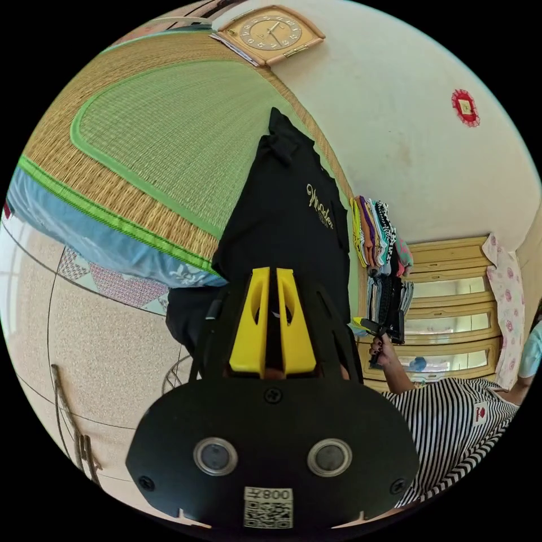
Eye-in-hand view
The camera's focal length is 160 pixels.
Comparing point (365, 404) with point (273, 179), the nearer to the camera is point (365, 404).
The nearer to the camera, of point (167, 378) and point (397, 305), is point (167, 378).
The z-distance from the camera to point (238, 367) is 6 cm.
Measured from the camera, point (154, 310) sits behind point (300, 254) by 19 cm.
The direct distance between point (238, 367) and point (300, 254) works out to 33 cm.
